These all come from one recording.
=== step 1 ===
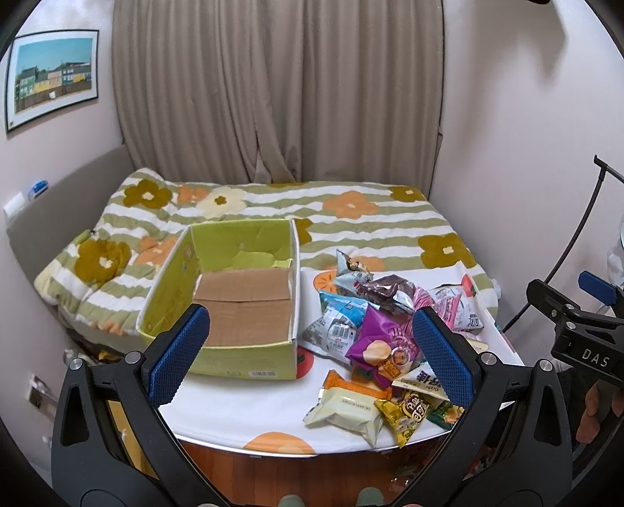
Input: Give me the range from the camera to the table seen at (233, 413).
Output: 0.293m.
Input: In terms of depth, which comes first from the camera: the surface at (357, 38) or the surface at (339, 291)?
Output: The surface at (339, 291).
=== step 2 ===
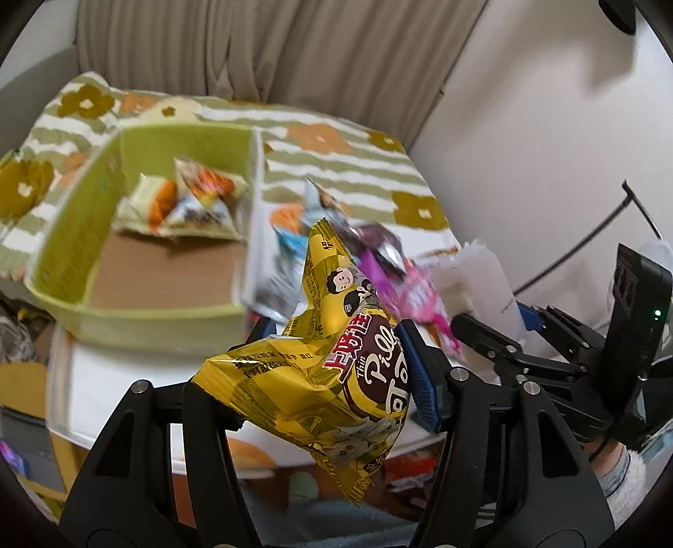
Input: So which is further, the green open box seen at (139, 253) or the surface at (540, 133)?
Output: The surface at (540, 133).
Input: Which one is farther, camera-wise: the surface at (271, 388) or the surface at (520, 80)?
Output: The surface at (520, 80).
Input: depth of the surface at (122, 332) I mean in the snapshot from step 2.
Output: 0.181m.
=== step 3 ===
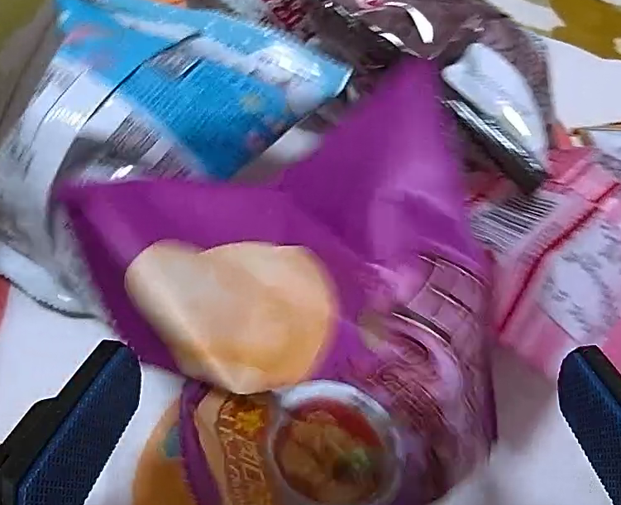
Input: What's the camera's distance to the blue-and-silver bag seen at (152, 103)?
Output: 0.140m.
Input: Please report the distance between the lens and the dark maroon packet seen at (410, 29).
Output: 0.168m.
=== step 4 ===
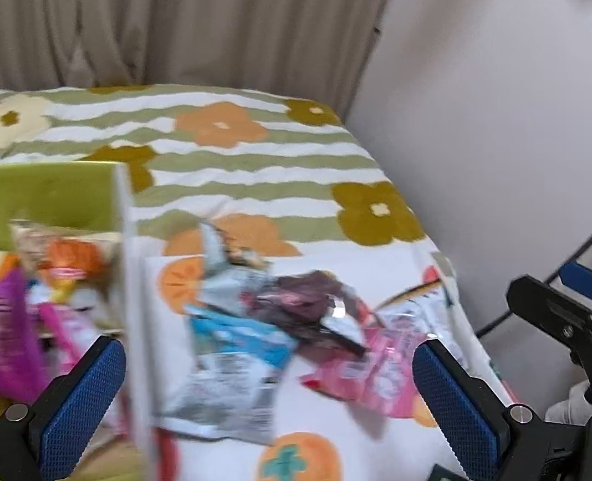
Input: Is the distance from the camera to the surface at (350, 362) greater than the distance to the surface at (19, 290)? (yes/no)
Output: Yes.
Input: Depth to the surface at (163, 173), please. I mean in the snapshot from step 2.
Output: 0.360m.
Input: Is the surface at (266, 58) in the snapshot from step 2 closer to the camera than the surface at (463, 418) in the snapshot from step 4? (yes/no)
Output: No.
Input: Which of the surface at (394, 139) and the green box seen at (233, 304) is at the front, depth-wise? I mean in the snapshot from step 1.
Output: The green box seen at (233, 304).
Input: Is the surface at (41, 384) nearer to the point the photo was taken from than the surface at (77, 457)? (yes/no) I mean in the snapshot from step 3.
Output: No.
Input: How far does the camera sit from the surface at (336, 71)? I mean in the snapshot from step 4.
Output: 1.391m.
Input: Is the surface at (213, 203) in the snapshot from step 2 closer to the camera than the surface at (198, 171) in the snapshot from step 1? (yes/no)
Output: Yes.
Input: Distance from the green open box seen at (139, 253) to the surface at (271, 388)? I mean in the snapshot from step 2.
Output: 0.368m.
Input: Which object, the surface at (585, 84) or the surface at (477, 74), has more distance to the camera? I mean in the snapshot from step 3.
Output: The surface at (585, 84).
